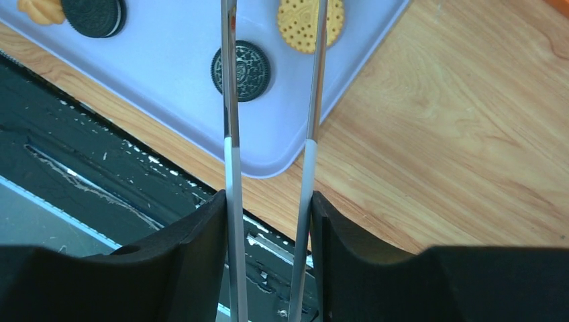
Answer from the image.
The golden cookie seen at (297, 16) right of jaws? Yes
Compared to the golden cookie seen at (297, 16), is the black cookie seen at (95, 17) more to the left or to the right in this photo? Left
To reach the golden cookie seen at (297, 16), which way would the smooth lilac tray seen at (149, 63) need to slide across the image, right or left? Right
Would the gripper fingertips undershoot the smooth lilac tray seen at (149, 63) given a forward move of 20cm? No
